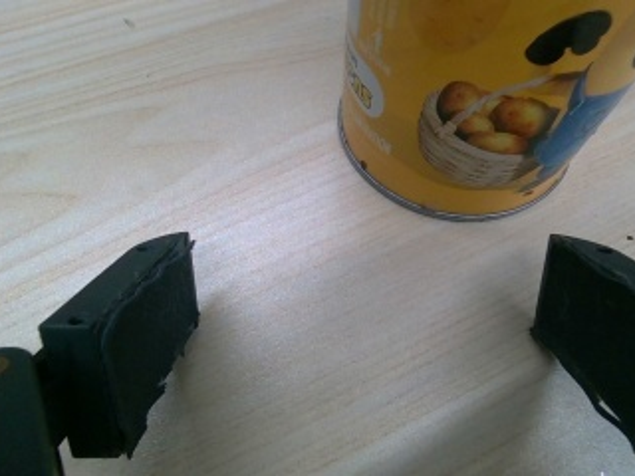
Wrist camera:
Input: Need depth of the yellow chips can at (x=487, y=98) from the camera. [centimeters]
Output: approx. 8 centimetres
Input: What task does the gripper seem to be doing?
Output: Reaching to grasp a can
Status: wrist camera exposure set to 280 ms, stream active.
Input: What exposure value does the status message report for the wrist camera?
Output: The wrist camera exposure is set to 280 ms.
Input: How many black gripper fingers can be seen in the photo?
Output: There are two black gripper fingers.
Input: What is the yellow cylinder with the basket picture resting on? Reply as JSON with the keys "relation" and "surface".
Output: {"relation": "on", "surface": "light wooden table"}
